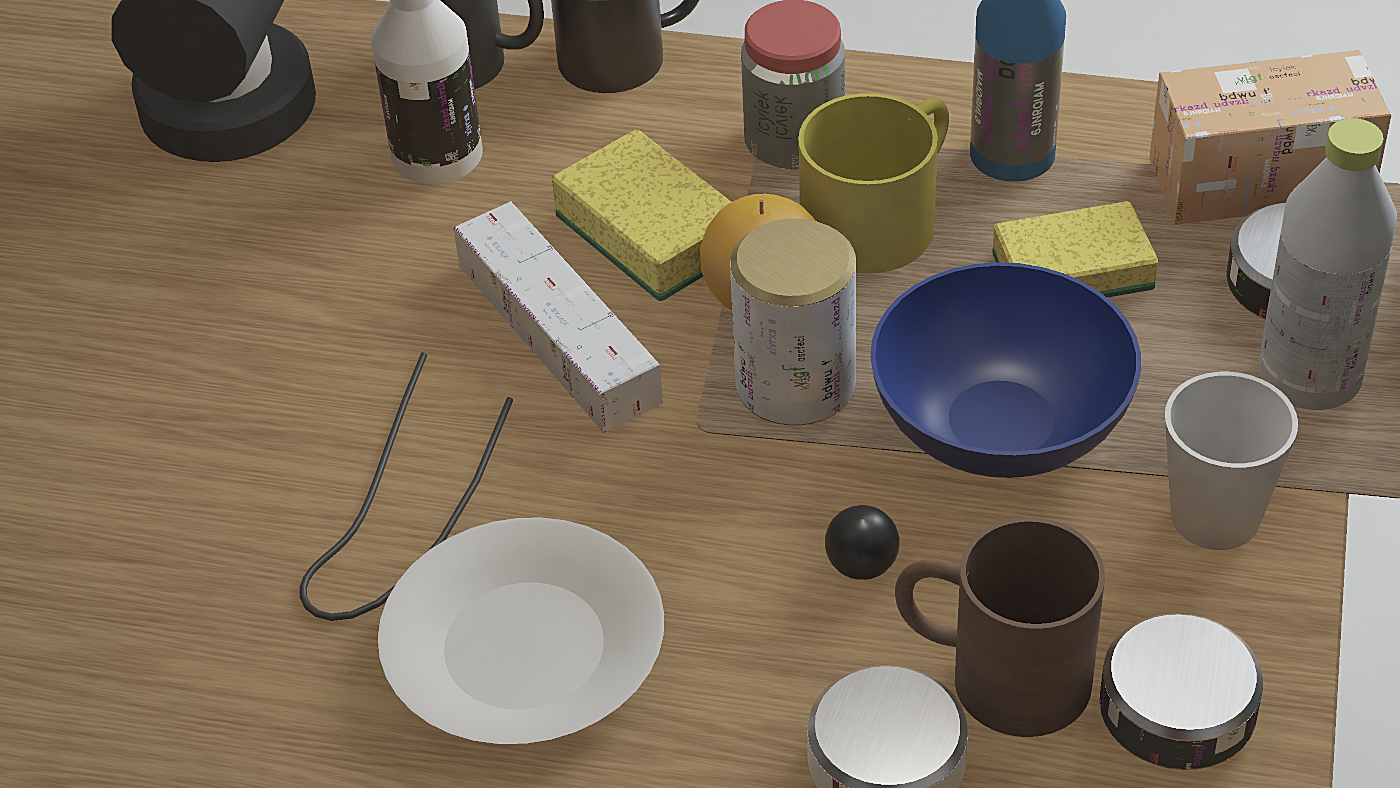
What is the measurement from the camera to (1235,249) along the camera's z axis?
1577 mm

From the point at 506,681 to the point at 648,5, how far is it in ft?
1.763

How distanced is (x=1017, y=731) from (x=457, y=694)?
1.013 feet

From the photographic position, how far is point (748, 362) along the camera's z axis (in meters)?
1.507

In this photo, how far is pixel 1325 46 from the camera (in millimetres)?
2925

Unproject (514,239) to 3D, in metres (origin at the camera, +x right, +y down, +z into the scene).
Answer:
(-0.118, -0.099, 1.608)

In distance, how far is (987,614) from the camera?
130.9 cm

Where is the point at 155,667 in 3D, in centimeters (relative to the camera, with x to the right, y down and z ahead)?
(-30.9, 15.5, 142.8)

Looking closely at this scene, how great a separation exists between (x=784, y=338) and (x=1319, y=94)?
15.94 inches

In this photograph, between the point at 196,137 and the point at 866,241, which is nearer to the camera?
the point at 866,241

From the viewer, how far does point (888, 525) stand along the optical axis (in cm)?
142.9

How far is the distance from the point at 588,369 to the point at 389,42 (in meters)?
0.272

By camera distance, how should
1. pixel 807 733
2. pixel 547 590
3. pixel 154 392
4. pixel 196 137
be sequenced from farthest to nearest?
pixel 196 137 → pixel 154 392 → pixel 547 590 → pixel 807 733

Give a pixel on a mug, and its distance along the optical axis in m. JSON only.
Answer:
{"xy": [874, 152], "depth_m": 1.659}

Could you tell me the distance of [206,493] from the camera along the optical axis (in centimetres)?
151.7

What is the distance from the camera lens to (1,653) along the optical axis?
1.440 metres

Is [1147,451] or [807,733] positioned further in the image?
[1147,451]

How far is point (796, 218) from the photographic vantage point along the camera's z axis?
1500 millimetres

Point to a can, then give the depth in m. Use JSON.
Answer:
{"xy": [887, 731], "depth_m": 1.333}
